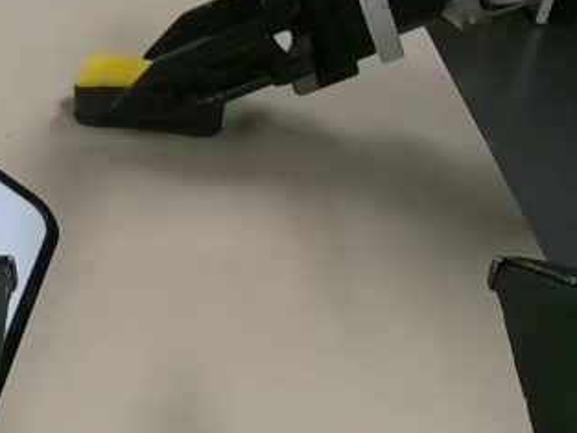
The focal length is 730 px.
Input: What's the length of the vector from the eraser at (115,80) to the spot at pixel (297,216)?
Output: 10.7 cm
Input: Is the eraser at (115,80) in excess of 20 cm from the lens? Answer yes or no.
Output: Yes
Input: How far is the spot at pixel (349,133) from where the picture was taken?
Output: 34.5 cm
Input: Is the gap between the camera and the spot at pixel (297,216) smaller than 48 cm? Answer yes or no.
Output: Yes
